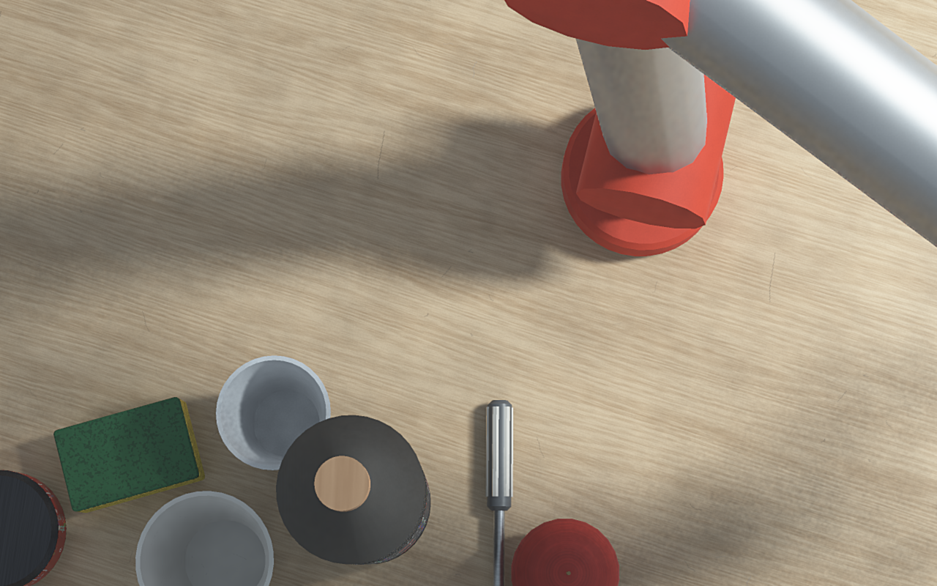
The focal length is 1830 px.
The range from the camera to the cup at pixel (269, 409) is 1.32m.
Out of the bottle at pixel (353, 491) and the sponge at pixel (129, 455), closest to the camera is the bottle.
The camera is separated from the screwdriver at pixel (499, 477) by 1.30m.
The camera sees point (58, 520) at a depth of 1.28m.
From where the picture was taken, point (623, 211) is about 1.24m away.
